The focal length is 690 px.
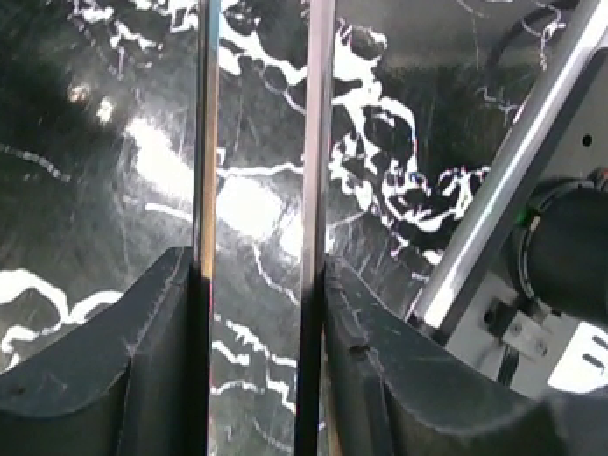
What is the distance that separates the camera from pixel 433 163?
0.326 m

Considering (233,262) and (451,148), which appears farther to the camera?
(451,148)

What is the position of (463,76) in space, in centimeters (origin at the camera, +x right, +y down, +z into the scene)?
(7.5, -7.2, 32.2)

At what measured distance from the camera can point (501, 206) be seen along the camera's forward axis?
0.341 metres

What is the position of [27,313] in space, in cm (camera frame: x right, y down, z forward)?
(-11.1, 3.4, 26.9)

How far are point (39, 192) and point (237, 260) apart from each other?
0.088m

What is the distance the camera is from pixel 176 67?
0.890 feet

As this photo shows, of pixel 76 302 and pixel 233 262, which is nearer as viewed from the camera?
pixel 76 302

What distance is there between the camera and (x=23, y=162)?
25.7cm

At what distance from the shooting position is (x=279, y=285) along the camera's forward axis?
309mm

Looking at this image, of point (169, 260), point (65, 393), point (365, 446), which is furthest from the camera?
point (169, 260)

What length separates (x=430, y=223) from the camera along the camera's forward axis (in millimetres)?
332

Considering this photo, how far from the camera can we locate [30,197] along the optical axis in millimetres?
261

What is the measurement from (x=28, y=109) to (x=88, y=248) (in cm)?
6.0

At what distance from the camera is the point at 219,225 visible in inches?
11.51

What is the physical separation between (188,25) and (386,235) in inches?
5.20

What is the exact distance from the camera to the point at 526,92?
337 mm

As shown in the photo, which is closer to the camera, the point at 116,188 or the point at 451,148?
the point at 116,188

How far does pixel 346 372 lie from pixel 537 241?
248mm

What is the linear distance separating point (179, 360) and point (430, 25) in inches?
9.33

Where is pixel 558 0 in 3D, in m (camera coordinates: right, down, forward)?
(0.124, -0.111, 0.333)

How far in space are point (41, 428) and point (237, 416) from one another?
0.908 feet

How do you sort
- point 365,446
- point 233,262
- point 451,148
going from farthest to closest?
1. point 451,148
2. point 233,262
3. point 365,446
